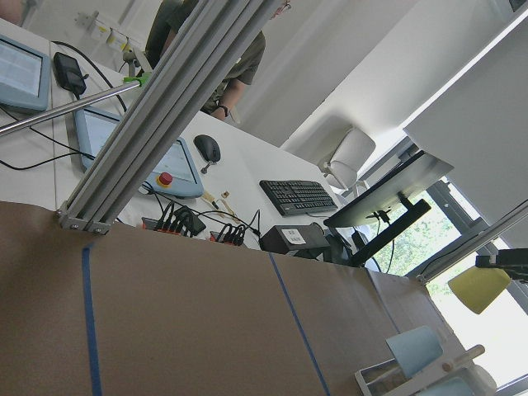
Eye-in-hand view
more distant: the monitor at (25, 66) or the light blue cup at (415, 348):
The monitor
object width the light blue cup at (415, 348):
8.5cm
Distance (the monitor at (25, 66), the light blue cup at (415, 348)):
96.6cm
